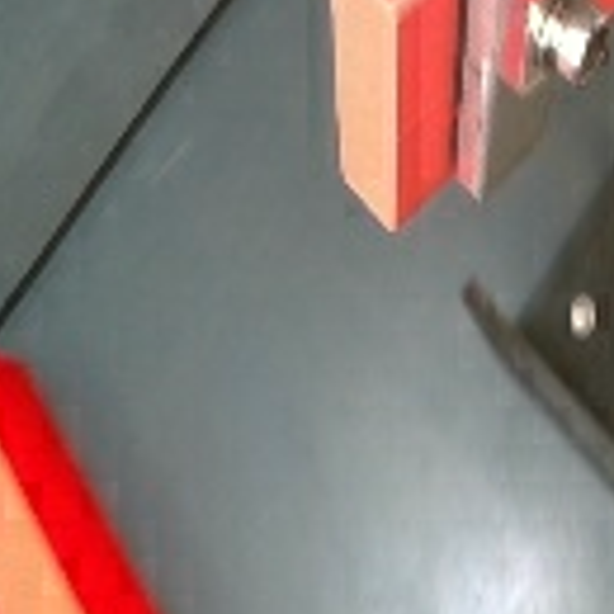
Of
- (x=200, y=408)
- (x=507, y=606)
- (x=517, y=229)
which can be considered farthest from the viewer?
(x=200, y=408)

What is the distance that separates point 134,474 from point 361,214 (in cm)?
14.4

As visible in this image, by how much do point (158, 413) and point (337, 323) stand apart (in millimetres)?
96

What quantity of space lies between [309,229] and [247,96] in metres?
0.069

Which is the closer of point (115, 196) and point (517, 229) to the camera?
point (517, 229)

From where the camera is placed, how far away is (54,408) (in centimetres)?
39.8

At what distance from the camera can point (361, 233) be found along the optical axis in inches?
13.66

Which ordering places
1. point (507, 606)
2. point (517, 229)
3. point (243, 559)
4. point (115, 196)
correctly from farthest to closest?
point (115, 196) → point (243, 559) → point (517, 229) → point (507, 606)

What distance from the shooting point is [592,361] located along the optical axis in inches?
11.27

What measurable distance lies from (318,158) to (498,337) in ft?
0.479

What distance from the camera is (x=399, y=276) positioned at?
0.335 metres

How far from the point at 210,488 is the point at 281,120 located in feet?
0.457

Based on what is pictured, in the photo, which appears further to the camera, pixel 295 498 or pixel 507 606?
pixel 295 498

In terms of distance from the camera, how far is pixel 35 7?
0.382m

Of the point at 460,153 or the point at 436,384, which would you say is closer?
the point at 460,153

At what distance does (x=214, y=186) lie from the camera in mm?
385

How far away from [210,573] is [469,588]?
11.9cm

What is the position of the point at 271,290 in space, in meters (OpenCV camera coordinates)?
(-0.016, -0.006, 0.360)

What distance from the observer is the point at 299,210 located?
362 mm

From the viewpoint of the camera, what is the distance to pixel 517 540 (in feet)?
0.962

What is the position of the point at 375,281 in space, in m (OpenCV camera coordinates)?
(0.032, -0.009, 0.340)

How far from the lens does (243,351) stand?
0.361 m

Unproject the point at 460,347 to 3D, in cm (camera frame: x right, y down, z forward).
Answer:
(6.7, 1.3, 31.7)
